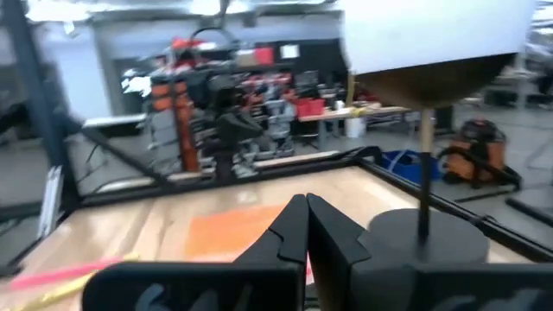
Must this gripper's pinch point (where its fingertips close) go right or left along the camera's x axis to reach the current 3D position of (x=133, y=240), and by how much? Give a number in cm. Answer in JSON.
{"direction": "left", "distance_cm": 26.5}

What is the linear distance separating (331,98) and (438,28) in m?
2.475

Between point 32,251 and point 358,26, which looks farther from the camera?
point 32,251

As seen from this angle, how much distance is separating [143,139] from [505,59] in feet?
12.556

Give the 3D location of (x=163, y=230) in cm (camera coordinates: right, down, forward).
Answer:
(-21.1, 13.6, 51.5)

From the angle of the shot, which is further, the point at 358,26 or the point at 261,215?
the point at 261,215

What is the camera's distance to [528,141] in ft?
11.500

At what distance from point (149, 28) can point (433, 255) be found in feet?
15.084

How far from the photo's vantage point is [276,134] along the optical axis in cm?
224.4

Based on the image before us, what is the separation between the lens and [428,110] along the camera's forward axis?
1.098 feet

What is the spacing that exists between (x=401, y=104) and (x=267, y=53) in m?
2.023

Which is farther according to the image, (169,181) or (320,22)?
(320,22)

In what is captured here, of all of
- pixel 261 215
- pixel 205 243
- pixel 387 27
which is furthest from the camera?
pixel 261 215

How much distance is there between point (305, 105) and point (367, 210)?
1912mm

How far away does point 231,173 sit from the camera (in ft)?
2.345

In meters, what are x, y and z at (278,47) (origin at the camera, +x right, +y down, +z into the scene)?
(0.013, -1.645, 4.184)

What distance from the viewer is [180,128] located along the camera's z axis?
242.5 centimetres

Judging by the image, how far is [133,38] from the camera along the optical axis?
3.962m

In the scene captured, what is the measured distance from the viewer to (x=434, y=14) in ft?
0.828

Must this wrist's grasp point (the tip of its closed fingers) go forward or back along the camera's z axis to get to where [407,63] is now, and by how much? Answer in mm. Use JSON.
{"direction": "forward", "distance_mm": 168}

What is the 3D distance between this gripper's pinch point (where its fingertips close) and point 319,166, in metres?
0.656

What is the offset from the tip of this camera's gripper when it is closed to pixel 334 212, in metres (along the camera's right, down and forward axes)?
(0.007, -0.001, -0.022)

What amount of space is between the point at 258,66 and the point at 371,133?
8.552 feet

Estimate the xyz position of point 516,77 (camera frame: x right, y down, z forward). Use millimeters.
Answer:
(3852, -1283, 4467)

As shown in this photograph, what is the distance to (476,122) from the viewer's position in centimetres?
243.6

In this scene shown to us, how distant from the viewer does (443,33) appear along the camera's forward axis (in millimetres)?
255

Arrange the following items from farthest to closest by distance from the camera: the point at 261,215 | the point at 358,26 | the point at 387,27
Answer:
1. the point at 261,215
2. the point at 358,26
3. the point at 387,27
